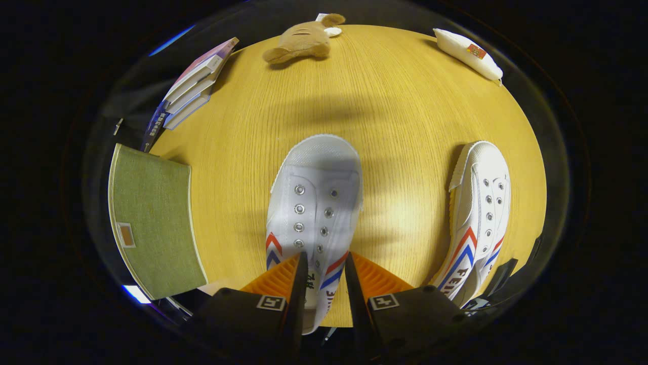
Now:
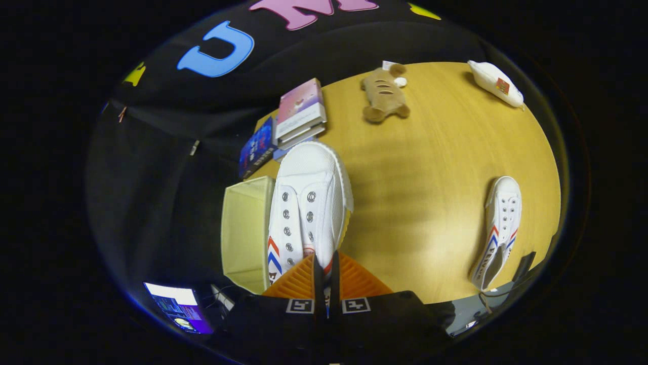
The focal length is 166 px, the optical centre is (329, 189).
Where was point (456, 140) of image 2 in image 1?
[398, 86]
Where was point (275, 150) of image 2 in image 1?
[167, 115]
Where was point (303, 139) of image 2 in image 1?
[194, 99]
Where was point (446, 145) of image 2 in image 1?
[379, 90]
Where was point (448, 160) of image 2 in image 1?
[380, 110]
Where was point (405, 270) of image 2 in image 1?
hidden
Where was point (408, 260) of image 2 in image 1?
hidden
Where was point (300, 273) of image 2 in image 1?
on the gripper
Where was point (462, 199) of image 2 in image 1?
[405, 175]
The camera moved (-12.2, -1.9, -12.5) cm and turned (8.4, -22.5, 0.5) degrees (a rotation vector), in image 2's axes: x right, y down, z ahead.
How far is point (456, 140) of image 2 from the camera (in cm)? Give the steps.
In image 1: (398, 86)
Lens distortion: too large to triangulate
Estimated depth ≈ 27.3 cm
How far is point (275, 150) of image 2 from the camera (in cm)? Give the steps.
In image 1: (167, 115)
Lens distortion: too large to triangulate
Estimated depth ≈ 53.4 cm
